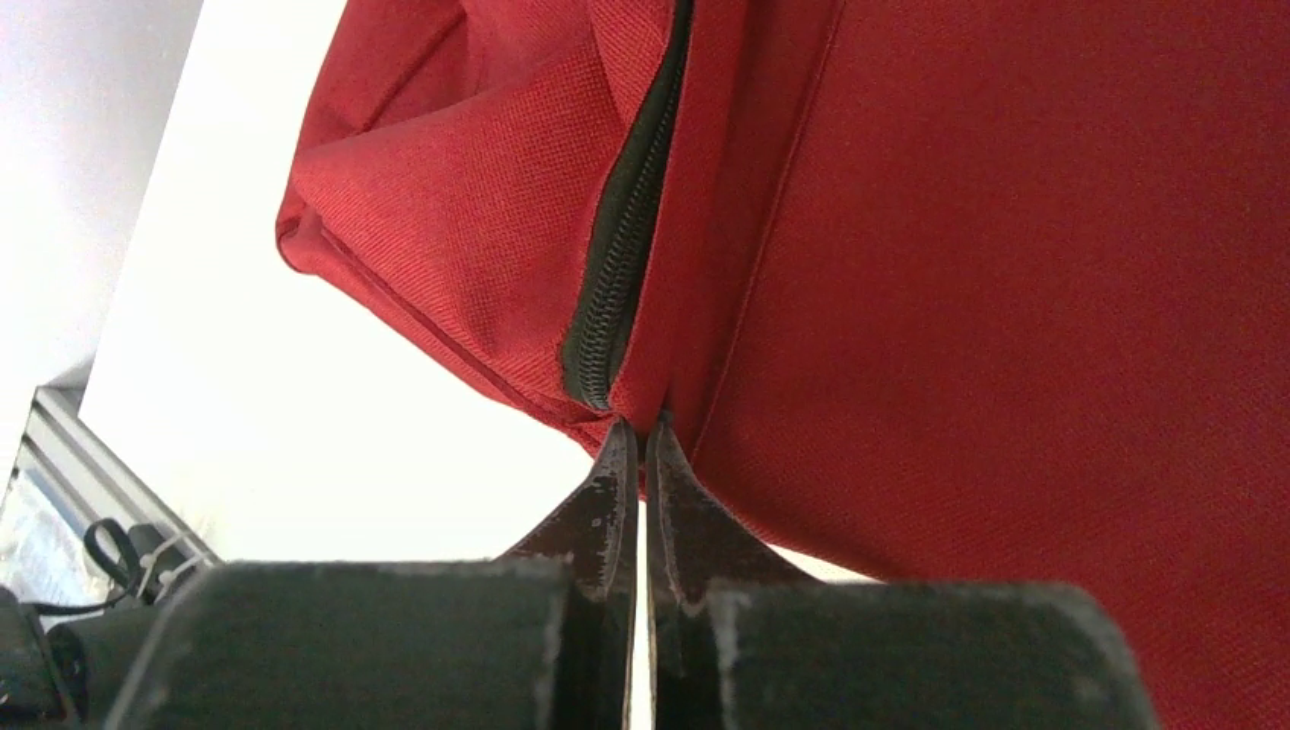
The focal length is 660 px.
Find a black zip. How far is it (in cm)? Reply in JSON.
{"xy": [616, 288], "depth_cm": 13.7}
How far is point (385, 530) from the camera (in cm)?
32.2
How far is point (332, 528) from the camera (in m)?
0.341
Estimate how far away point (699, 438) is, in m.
0.169
